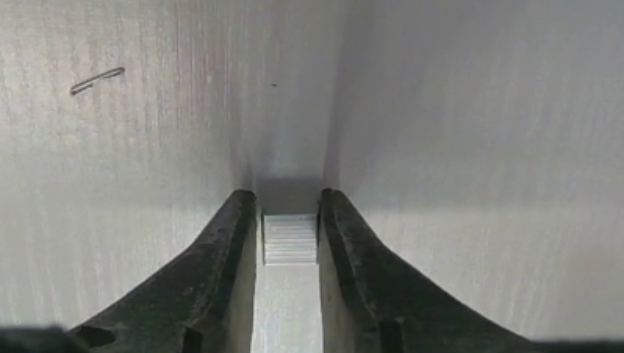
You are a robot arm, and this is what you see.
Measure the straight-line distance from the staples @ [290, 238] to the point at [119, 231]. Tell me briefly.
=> Straight-line distance, the staples @ [290, 238] to the point at [119, 231]: 39mm.
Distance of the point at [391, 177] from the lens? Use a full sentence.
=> Along the camera's viewing axis, the point at [391, 177] is 149mm out.
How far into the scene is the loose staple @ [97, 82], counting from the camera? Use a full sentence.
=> Relative to the camera, the loose staple @ [97, 82] sits at a depth of 133mm.
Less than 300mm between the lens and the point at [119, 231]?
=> Yes
